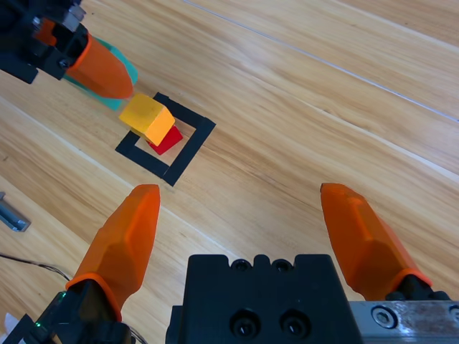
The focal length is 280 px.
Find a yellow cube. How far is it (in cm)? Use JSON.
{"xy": [150, 120], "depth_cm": 30.3}
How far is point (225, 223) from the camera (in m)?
0.345
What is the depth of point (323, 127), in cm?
36.3
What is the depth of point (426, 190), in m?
0.329
